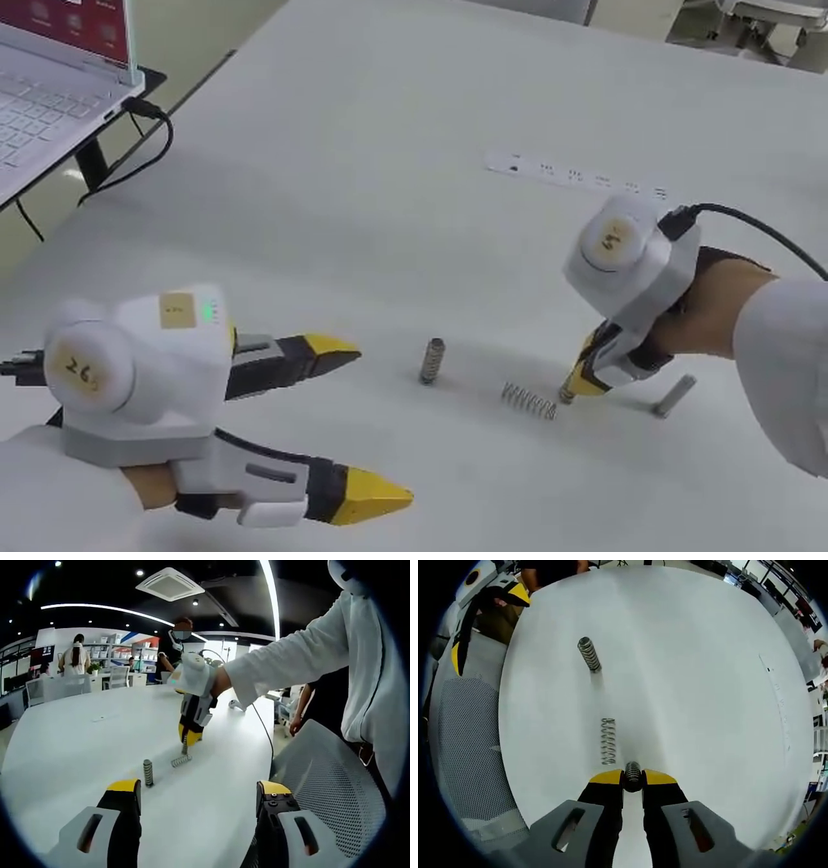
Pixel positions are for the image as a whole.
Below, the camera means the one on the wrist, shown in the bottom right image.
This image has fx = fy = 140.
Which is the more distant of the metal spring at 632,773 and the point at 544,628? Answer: the point at 544,628
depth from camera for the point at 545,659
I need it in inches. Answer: 6.9 in
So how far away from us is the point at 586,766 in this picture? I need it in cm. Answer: 14.5 cm
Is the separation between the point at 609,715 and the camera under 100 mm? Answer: no
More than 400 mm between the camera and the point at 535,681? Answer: no
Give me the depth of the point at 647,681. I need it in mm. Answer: 166 mm
